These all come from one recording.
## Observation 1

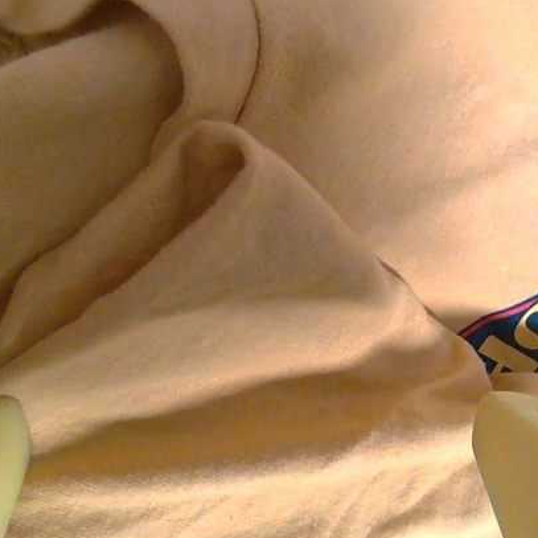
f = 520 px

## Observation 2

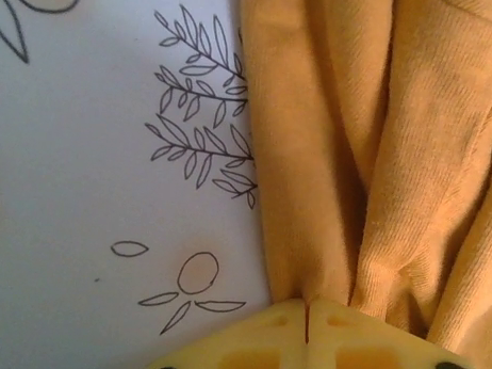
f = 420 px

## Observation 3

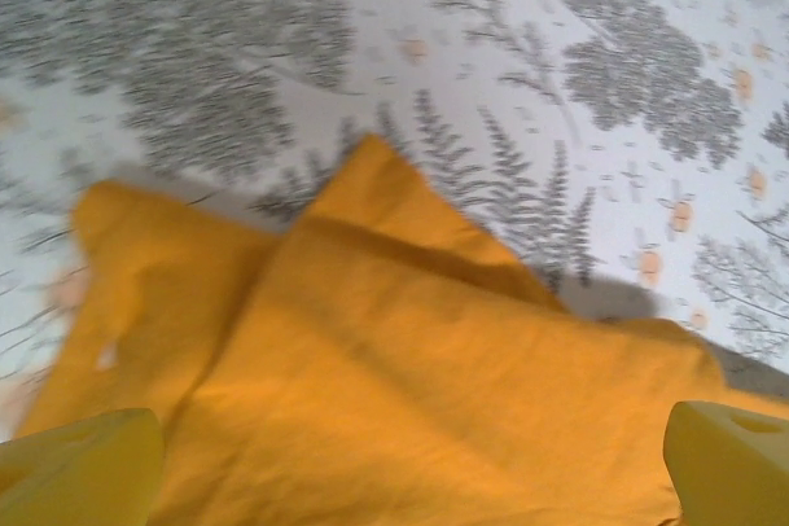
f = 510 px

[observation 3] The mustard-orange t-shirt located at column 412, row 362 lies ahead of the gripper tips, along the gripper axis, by 7.1 cm.
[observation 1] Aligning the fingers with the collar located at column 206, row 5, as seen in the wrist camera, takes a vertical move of 6.8 cm up.
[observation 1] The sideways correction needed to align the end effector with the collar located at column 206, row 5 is 0.7 cm to the left.
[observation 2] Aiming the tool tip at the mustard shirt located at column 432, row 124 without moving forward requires 2.3 cm to the right and 4.6 cm up.
